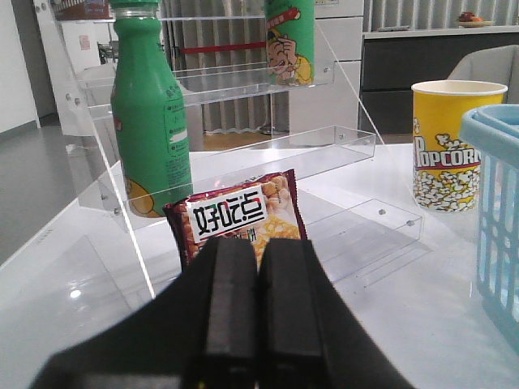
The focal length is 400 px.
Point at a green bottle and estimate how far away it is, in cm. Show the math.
Location: (150, 121)
Opposite edges: (111, 111), (184, 103)
Size in the image = sqrt((184 - 111)^2 + (111 - 103)^2) = 73 px
Actual size ≈ 6.6 cm
Distance = focal length * actual size / size in the image = 400 * 6.6 / 73 = 36.2 cm
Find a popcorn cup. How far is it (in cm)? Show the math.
Location: (445, 147)
Opposite edges: (453, 211), (459, 80)
Size in the image = sqrt((459 - 453)^2 + (211 - 80)^2) = 131 px
Actual size ≈ 19.5 cm
Distance = focal length * actual size / size in the image = 400 * 19.5 / 131 = 59.5 cm
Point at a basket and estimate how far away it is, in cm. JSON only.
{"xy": [494, 203], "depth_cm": 34.3}
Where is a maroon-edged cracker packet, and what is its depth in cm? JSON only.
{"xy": [239, 215], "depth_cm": 37.3}
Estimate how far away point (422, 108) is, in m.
0.555
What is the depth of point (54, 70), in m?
0.439
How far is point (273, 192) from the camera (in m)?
0.396
